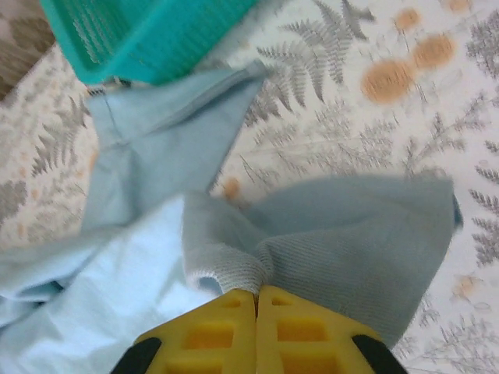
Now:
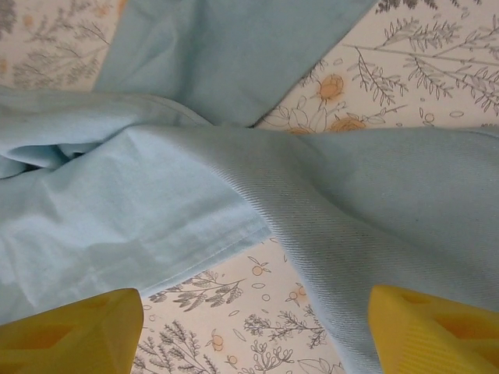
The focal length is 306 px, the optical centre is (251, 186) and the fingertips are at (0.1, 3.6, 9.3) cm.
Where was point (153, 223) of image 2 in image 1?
[132, 317]
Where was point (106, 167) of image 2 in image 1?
[84, 284]
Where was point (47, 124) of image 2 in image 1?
[38, 267]
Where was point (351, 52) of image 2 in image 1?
[237, 159]
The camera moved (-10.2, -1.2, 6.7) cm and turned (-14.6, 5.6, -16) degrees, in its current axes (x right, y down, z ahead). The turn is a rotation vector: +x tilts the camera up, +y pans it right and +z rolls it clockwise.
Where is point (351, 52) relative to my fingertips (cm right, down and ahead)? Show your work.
In image 1: (237, 159)
Lens distortion: small
With the camera's turn undone = (237, 159) rotated by (14.6, -5.6, 16) degrees = (225, 70)
Disparity in x = 225 − 351 = -126 px
Pixels from centre = 225 − 251 = -26 px
Depth = (focal length × move right − pixels from centre × move ahead) / disparity = (306 × (-10.2) − (-26) × 6.7) / (-126) = (-3121.2 − (-174.2)) / (-126) = -2947 / (-126) = 23.4 cm
Right of the camera ≈ 7.7 cm
Down from the camera ≈ -10.4 cm
Offset = (right, down, depth) − fingertips = (7.7, -10.4, 23.4) − (0.1, 3.6, 9.3) = (7.6, -14.0, 14.1) cm
Would closing now pinch that exact spot? no
